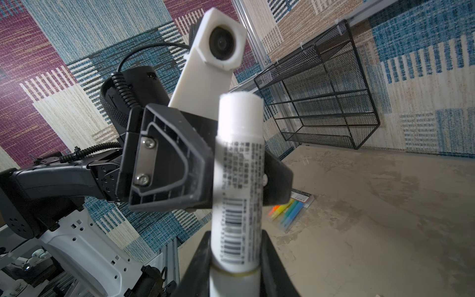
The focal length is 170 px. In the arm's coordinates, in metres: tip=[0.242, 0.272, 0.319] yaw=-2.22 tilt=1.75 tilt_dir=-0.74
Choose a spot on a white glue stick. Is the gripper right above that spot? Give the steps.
White glue stick: pixel (237, 180)
Spot straight below the gripper: (233, 242)
Offset right in the image ≈ 0.021 m
Offset up in the image ≈ -0.015 m (measured in the arm's xy plane; from this camera angle, the point appears above the landing spot)
Image right, in the arm's axes = (cos(yaw), sin(yaw)) = (cos(-2.22), sin(-2.22)) = (-0.605, -0.797)
Image up, in the arm's axes = (-sin(yaw), cos(yaw)) = (0.797, -0.605)
Move = offset right * image right + offset up * image up = 0.021 * (-0.605, -0.797) + (-0.015) * (0.797, -0.605) = (-0.025, -0.008) m
Target = tip + move = (0.242, 0.272) + (-0.025, -0.008) = (0.217, 0.264) m
Distance to move = sqrt((-0.025)^2 + (-0.008)^2) = 0.026 m
Lined up (within 0.02 m)? 0.026 >= 0.02, so no
